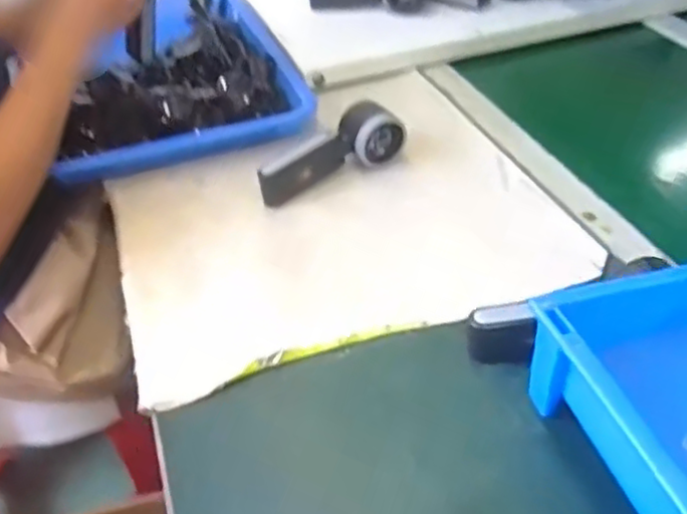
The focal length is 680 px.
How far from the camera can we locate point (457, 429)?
0.48 metres

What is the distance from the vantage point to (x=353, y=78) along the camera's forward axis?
0.85 m

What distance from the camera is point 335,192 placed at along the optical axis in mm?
713

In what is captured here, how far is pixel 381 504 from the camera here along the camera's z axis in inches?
17.35

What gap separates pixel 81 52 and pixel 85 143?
0.09 meters

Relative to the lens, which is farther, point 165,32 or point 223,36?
point 165,32

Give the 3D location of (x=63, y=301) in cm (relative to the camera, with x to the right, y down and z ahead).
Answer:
(-32.5, 5.2, 78.5)

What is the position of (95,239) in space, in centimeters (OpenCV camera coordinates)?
(-29.1, -2.1, 79.7)

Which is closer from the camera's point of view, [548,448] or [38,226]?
[548,448]

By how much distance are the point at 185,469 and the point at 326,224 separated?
11.96 inches

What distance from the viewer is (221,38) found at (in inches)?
36.06

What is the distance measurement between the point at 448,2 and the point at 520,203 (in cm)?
39.1

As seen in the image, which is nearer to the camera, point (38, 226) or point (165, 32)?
point (38, 226)

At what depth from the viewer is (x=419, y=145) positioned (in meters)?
0.74

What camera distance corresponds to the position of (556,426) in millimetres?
472

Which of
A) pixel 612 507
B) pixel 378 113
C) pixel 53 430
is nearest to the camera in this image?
pixel 612 507

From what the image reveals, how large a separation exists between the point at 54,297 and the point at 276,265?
0.975 feet

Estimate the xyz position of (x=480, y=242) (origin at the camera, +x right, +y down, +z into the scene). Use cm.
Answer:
(13.4, -1.4, 67.3)

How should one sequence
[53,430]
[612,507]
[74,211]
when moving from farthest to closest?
[53,430] → [74,211] → [612,507]

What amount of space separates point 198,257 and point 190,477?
241 mm

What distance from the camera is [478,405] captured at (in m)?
0.49

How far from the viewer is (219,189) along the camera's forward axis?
698 millimetres

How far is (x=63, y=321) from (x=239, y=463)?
16.37 inches
